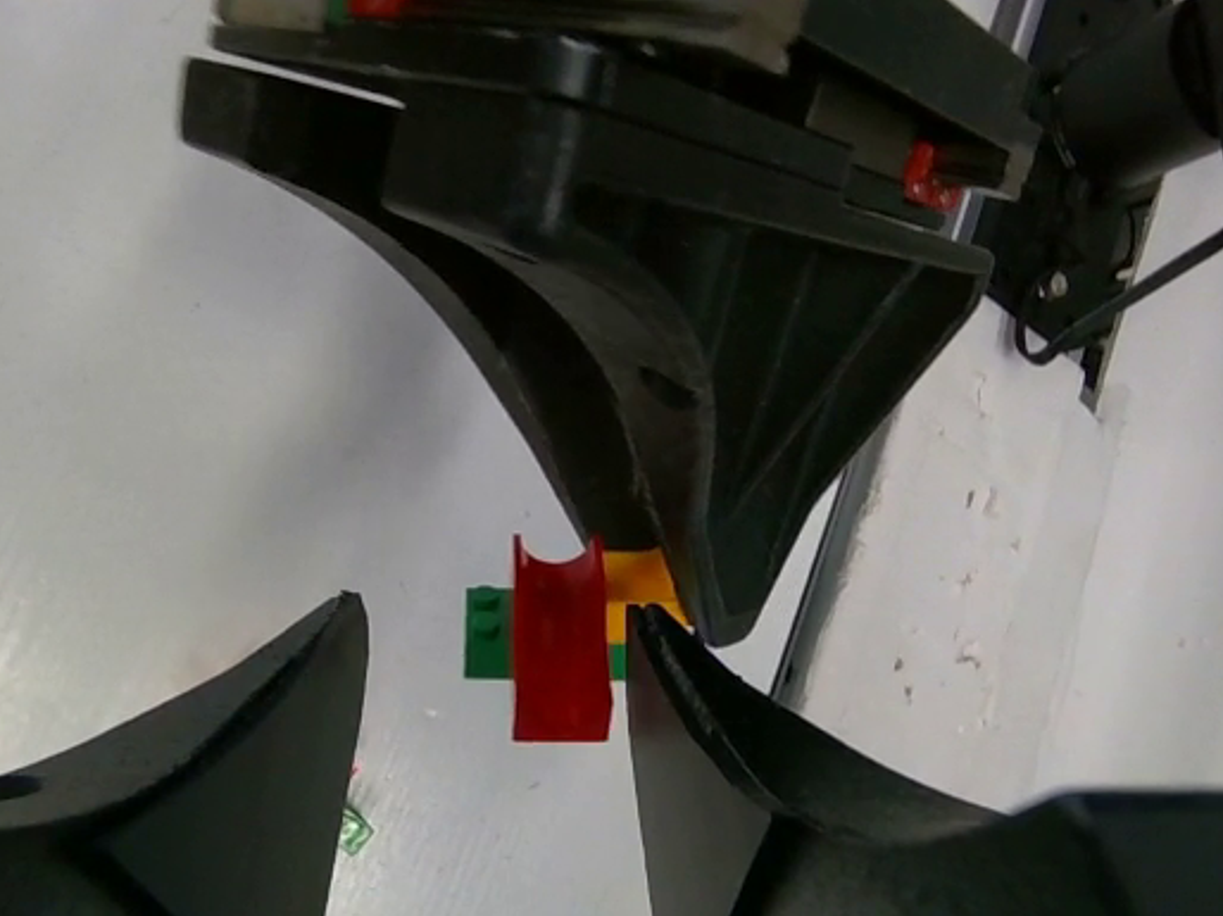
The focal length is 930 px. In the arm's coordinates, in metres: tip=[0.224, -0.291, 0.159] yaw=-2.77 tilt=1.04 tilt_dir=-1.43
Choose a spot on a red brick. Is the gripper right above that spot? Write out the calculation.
Red brick: pixel (557, 648)
Spot straight below the gripper: (450, 617)
Offset right in the image: about 0.012 m
Offset up in the image: about -0.005 m
Image right, in the arm's axes = (cos(yaw), sin(yaw)) = (cos(-2.77), sin(-2.77)) = (-0.932, -0.363)
Image up, in the arm's axes = (-sin(yaw), cos(yaw)) = (0.363, -0.932)
Move = offset right * image right + offset up * image up = 0.012 * (-0.932, -0.363) + (-0.005) * (0.363, -0.932) = (-0.013, 0.000) m
New position = tip + move = (0.224, -0.291) + (-0.013, 0.000) = (0.211, -0.291) m
Distance to move = sqrt((-0.013)^2 + 0.000^2) = 0.013 m
Lined up (within 0.02 m)? 0.013 < 0.02, so yes
